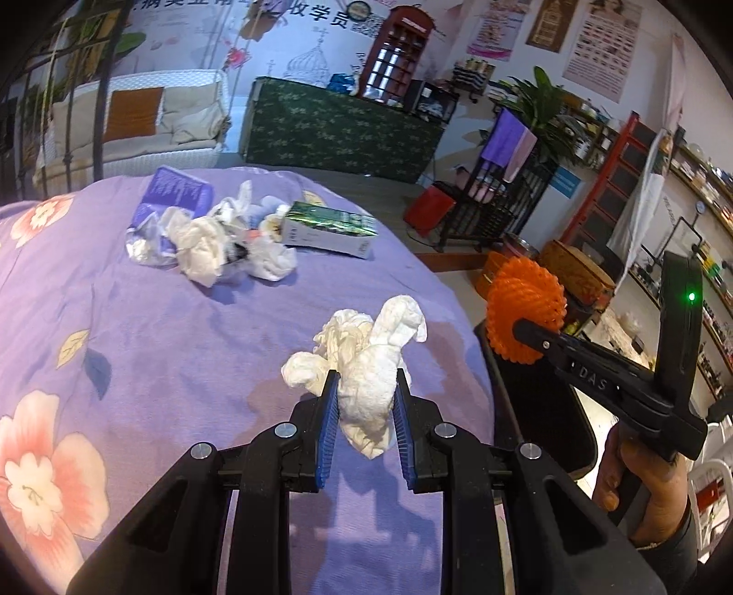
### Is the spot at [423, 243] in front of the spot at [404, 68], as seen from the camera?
Yes

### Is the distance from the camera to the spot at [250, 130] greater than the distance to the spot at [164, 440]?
Yes

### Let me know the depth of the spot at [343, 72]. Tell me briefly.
The distance from the camera to the spot at [343, 72] is 1.98m.

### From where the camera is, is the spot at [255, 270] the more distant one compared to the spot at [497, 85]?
No

